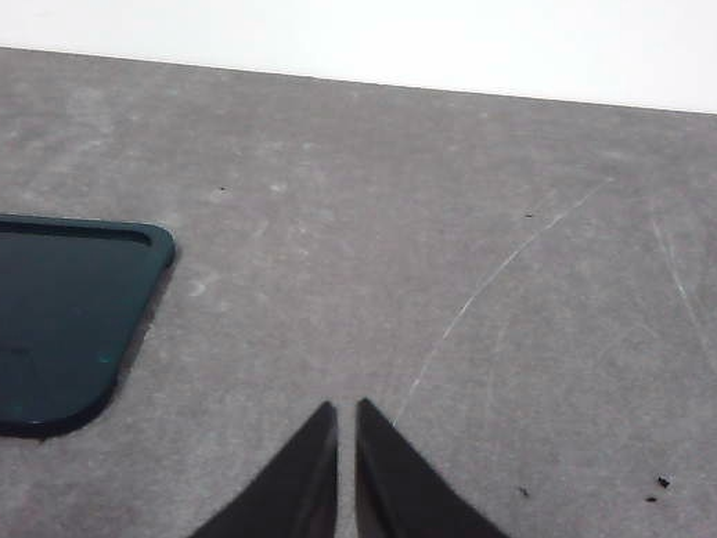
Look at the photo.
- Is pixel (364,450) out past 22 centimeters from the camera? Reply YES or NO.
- NO
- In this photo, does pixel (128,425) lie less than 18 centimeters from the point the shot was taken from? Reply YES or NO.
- NO
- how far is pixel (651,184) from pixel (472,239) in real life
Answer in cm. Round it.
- 21 centimeters
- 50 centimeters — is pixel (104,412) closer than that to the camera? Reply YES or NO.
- YES
